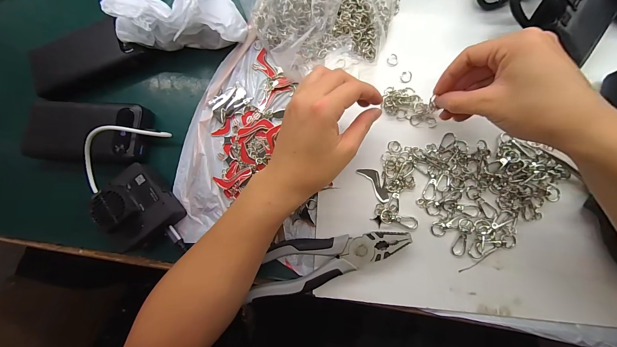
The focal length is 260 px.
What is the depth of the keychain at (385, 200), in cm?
28.7
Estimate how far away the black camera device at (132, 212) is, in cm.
29.7
